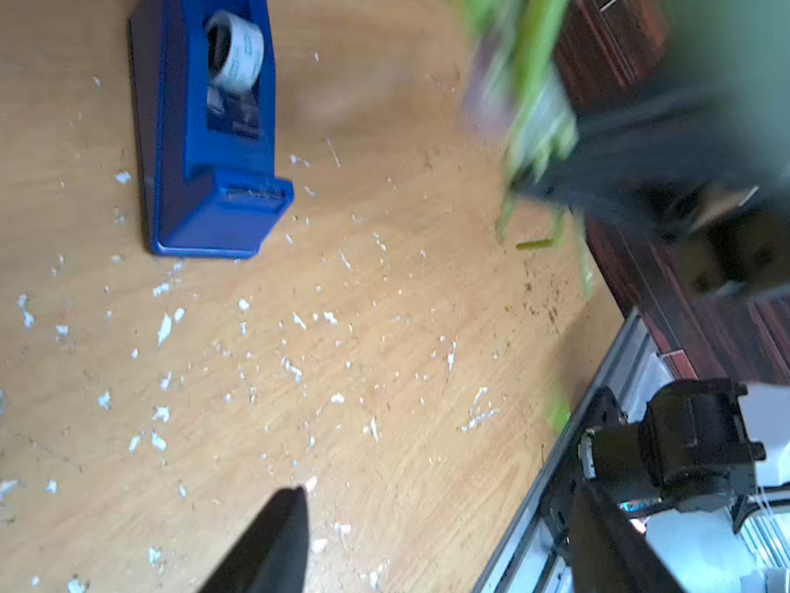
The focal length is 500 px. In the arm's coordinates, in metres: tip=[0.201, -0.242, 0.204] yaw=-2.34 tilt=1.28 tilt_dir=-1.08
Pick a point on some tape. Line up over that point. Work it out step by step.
Tape: at (237, 40)
Where the gripper would land: (87, 587)
Offset right in the picture ≈ -0.040 m (measured in the arm's xy plane; from this camera angle, the point appears right of the landing spot)
Offset up in the picture ≈ 0.216 m
Picture right, in the arm's axes = (cos(yaw), sin(yaw)) = (cos(-2.34), sin(-2.34)) = (-0.696, -0.718)
Picture up, in the arm's axes = (-sin(yaw), cos(yaw)) = (0.718, -0.696)
Move = offset right × picture right + offset up × picture up = -0.040 × (-0.696, -0.718) + 0.216 × (0.718, -0.696) = (0.183, -0.122) m
Goal = tip + move = (0.201, -0.242) + (0.183, -0.122) = (0.384, -0.364) m
Length of the move = √(0.183² + (-0.122)²) = 0.220 m
Lined up before the move (within 0.02 m)? 0.220 ≥ 0.02, so no
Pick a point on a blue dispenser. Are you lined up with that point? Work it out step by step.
Blue dispenser: at (217, 198)
Where the gripper would land: (87, 587)
Offset right in the picture ≈ -0.018 m (measured in the arm's xy plane; from this camera angle, the point appears right of the landing spot)
Offset up in the picture ≈ 0.142 m
Picture right, in the arm's axes = (cos(yaw), sin(yaw)) = (cos(-2.34), sin(-2.34)) = (-0.696, -0.718)
Picture up, in the arm's axes = (-sin(yaw), cos(yaw)) = (0.718, -0.696)
Move = offset right × picture right + offset up × picture up = -0.018 × (-0.696, -0.718) + 0.142 × (0.718, -0.696) = (0.114, -0.086) m
Goal = tip + move = (0.201, -0.242) + (0.114, -0.086) = (0.315, -0.328) m
Length of the move = √(0.114² + (-0.086)²) = 0.143 m
Lined up (within 0.02 m)? 0.143 ≥ 0.02, so no
